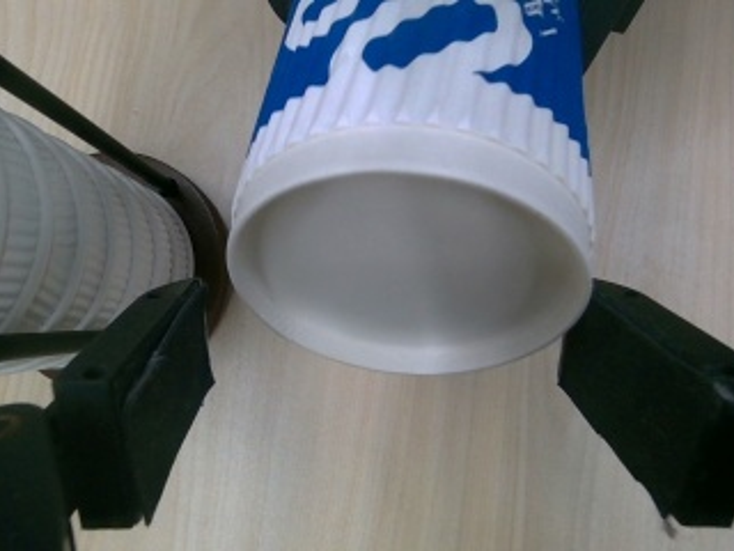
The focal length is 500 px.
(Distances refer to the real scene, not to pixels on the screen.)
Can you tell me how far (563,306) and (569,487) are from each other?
0.155 m

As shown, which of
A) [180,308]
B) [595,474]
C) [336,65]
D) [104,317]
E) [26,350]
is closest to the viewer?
[336,65]

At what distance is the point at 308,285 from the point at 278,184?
32mm

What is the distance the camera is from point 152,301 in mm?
87

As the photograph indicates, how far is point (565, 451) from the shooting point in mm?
209

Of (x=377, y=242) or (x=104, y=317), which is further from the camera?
(x=104, y=317)

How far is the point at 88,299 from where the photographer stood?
0.466ft

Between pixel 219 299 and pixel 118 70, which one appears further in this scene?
pixel 118 70

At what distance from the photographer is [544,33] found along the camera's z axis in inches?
3.14

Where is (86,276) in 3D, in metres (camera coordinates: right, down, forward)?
(-0.081, 0.000, 0.138)

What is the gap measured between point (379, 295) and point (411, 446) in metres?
0.138

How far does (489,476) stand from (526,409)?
0.031 m

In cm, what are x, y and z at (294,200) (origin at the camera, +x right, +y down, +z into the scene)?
(-1.1, -1.1, 7.5)

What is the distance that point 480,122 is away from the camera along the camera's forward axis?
67mm

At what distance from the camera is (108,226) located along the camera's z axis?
0.149 metres

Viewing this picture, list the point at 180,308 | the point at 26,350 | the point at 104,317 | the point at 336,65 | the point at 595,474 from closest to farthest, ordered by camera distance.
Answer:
the point at 336,65
the point at 180,308
the point at 26,350
the point at 104,317
the point at 595,474

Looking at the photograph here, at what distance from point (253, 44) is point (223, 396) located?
16.5 cm

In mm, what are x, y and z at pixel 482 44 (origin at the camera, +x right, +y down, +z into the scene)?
(15, -30, 65)

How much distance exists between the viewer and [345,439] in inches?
8.34

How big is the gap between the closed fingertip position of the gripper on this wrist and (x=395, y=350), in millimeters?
13

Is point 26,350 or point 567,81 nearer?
point 567,81

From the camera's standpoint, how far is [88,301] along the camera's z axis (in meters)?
0.143

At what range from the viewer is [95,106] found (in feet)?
0.765

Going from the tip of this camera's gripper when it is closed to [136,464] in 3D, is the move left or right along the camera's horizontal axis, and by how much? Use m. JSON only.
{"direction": "left", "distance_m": 0.034}

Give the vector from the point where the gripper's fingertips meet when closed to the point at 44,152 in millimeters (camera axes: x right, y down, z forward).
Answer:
(-88, -40, 12)

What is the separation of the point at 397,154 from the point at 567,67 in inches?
1.45

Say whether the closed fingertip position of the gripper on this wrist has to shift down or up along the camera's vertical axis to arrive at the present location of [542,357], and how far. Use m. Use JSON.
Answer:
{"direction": "down", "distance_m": 0.027}
